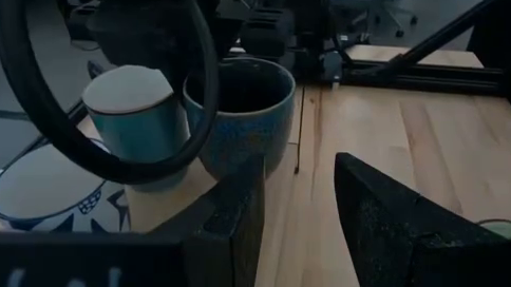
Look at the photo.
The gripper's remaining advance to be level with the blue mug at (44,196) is 4.2 inches.
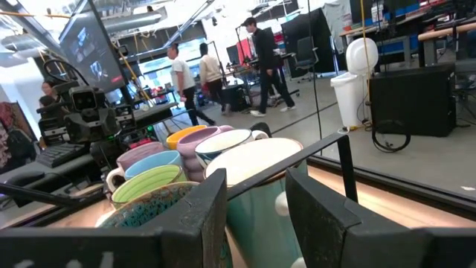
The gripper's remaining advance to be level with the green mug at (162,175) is 7.5 inches.
